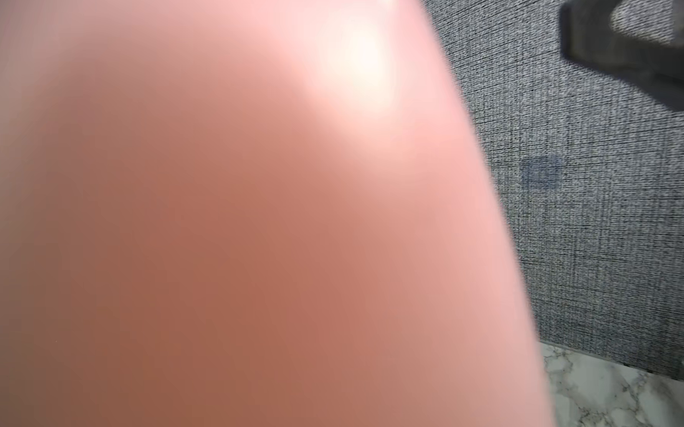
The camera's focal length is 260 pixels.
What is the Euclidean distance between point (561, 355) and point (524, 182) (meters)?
approx. 0.329 m
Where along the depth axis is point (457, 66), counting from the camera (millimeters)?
approx. 578 mm
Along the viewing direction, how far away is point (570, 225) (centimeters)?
approx. 50.3 cm
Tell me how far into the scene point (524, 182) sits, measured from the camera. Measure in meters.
approx. 0.539 m
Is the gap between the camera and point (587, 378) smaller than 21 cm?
no
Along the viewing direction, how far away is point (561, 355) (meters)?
approx. 0.479 m
